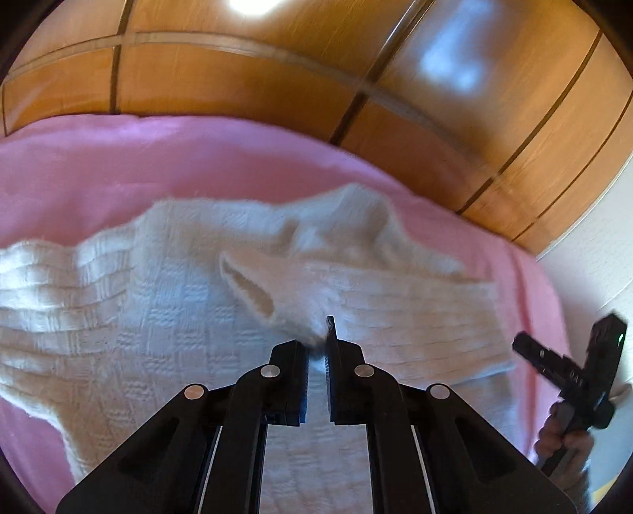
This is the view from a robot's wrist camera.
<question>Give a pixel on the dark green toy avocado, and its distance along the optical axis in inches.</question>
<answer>I don't see any dark green toy avocado in this image.</answer>
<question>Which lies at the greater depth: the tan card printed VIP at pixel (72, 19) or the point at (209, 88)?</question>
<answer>I can't answer that: there isn't a tan card printed VIP in the photo.</answer>
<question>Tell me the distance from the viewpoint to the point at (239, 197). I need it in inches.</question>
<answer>Along the camera's viewing axis, the point at (239, 197) is 10.3 in out.</answer>
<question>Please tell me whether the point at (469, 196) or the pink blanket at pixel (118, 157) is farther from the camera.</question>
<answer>Comparing how far the point at (469, 196) and the pink blanket at pixel (118, 157) are from the camera, the farther is the point at (469, 196).</answer>
